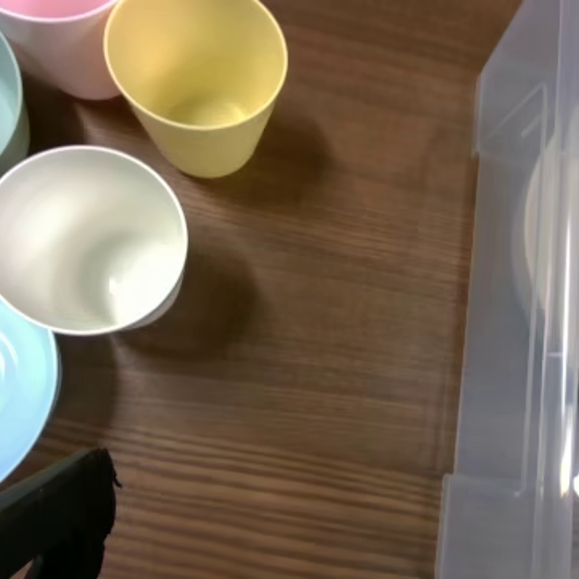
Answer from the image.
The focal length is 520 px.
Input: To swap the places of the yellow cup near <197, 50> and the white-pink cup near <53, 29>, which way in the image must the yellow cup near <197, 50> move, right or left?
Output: left
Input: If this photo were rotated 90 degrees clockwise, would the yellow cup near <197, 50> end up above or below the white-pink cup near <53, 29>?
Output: below
